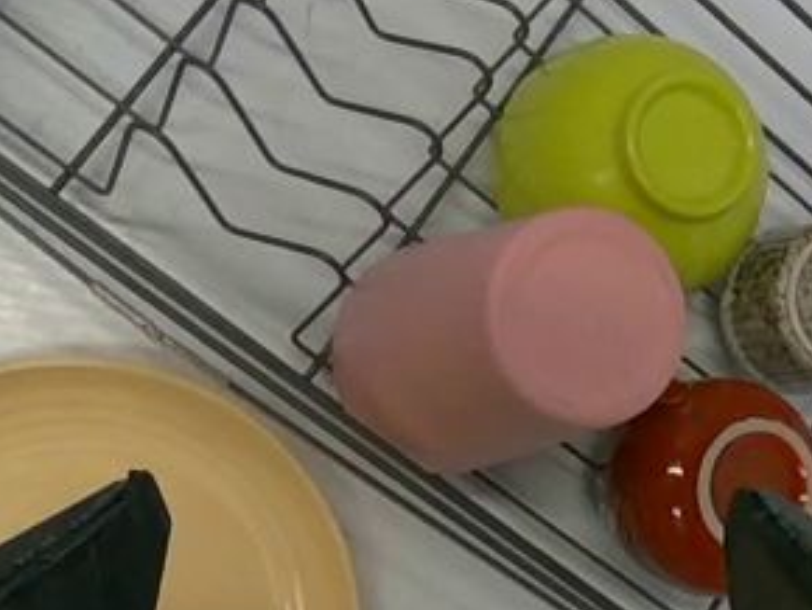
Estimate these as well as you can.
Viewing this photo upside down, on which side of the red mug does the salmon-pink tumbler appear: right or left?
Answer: right
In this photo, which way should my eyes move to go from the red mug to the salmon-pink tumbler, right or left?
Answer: left
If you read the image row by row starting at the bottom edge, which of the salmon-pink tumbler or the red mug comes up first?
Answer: the red mug
